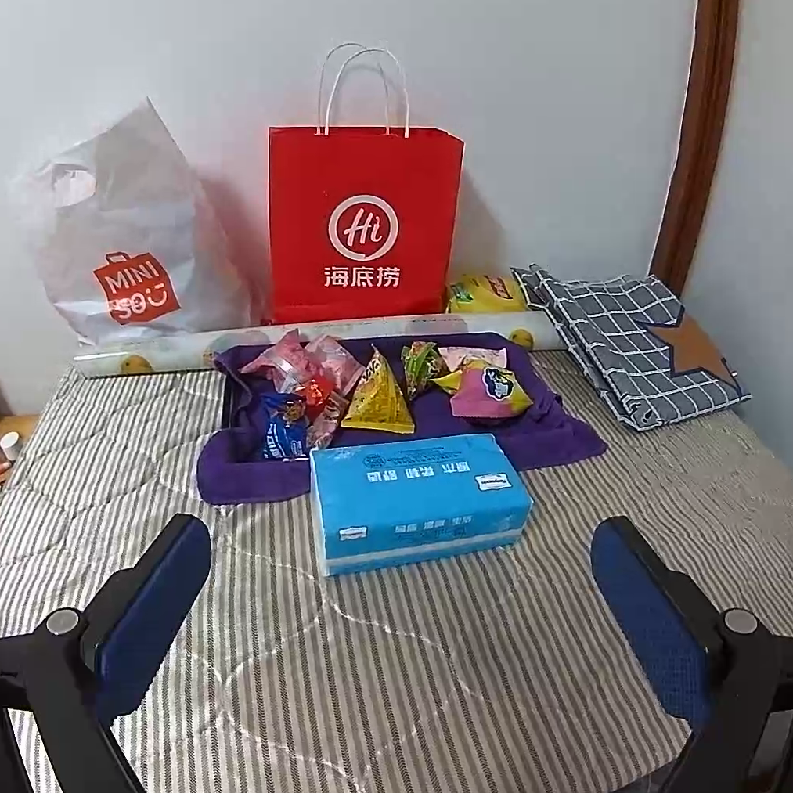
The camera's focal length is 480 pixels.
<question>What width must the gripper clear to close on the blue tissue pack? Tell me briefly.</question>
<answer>It's about 9.4 centimeters across.</answer>
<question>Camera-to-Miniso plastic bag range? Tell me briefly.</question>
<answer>It's about 44.4 centimeters away.</answer>
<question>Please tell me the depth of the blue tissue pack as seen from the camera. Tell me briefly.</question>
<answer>Roughly 32.9 centimeters.</answer>
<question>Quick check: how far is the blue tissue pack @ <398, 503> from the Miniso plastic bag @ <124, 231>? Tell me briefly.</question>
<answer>Approximately 40.6 centimeters.</answer>
